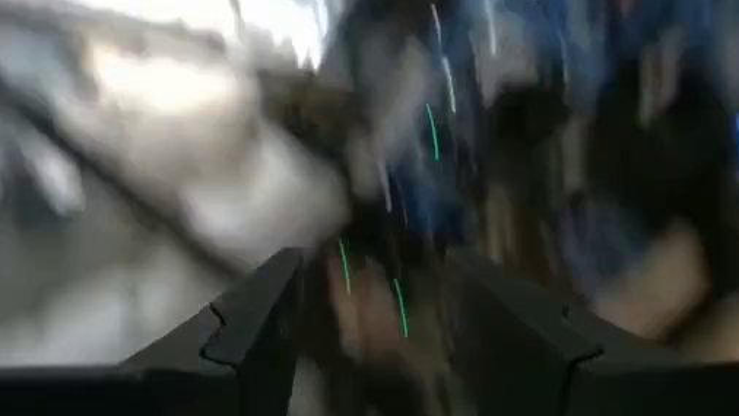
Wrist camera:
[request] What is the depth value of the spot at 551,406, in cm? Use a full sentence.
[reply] From where the picture was taken, the spot at 551,406 is about 6.8 centimeters away.
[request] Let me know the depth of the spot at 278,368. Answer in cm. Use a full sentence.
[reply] The spot at 278,368 sits 7.6 centimeters from the camera.
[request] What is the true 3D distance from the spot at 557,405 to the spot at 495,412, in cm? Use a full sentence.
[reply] As the crow flies, the spot at 557,405 to the spot at 495,412 is 1.9 centimeters.
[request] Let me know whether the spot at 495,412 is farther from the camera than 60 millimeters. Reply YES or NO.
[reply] YES
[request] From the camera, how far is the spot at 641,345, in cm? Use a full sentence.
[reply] From where the picture was taken, the spot at 641,345 is about 7.0 centimeters away.
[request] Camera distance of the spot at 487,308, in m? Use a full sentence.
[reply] The spot at 487,308 sits 0.086 meters from the camera.
